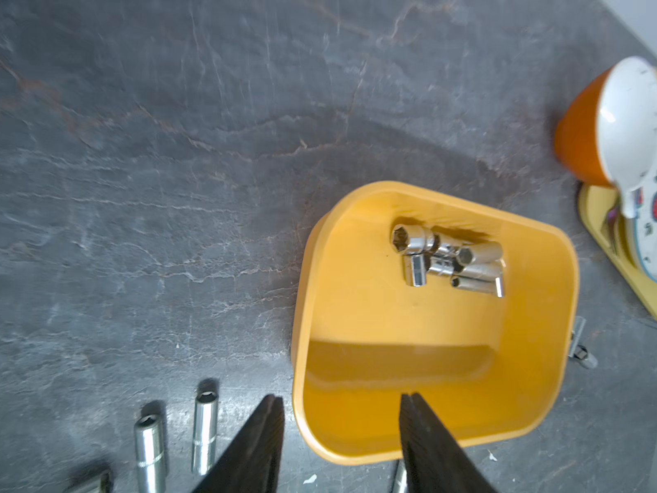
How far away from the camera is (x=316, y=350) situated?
22.0 centimetres

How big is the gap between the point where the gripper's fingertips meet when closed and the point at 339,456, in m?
0.095

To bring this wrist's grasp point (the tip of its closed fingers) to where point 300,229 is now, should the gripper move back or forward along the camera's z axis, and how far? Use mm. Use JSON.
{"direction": "forward", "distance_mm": 119}

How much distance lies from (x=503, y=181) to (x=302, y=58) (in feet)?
0.741

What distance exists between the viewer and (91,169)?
0.557 ft

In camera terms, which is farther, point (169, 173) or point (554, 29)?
point (554, 29)

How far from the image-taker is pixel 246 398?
209 millimetres

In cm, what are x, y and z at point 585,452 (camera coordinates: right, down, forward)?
(36.9, 27.6, 37.4)

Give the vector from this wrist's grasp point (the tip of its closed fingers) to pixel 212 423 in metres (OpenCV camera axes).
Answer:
(-0.083, 0.061, 0.096)

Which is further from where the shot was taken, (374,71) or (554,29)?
(554,29)

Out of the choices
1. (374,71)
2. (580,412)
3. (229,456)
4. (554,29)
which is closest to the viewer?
(229,456)

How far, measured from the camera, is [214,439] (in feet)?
0.636

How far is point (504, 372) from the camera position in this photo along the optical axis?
0.277m

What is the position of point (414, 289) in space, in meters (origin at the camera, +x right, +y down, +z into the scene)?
(0.080, 0.037, 0.248)

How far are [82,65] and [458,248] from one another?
289mm

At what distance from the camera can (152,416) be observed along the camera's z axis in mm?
187

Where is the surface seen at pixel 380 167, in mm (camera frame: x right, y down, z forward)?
(44, -63, 232)

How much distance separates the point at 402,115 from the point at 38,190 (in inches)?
9.84

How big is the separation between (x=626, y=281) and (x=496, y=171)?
0.983 feet

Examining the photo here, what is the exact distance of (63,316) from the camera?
0.170 metres

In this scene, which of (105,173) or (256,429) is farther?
(105,173)

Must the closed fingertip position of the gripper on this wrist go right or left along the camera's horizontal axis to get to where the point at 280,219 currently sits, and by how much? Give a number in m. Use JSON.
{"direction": "left", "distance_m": 0.040}

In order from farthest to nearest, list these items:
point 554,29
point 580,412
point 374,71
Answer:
point 580,412 > point 554,29 > point 374,71

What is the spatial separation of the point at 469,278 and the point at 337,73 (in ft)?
0.666

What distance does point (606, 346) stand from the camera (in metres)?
0.372

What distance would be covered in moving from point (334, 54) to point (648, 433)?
72.0cm

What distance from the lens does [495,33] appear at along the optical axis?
0.263m
